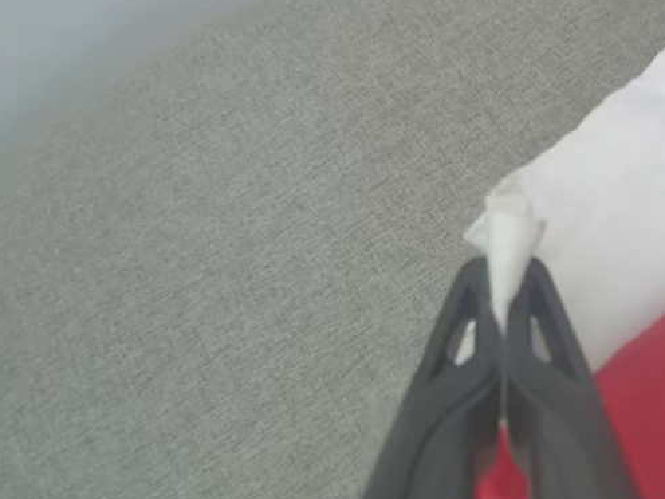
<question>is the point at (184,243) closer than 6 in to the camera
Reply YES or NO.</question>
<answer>NO</answer>
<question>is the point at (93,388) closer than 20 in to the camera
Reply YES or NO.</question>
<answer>YES</answer>
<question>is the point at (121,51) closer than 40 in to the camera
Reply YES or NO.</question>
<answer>YES</answer>
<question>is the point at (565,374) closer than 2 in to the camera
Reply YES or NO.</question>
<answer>NO</answer>
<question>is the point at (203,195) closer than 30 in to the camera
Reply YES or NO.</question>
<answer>YES</answer>
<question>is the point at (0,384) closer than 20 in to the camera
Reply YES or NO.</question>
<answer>YES</answer>
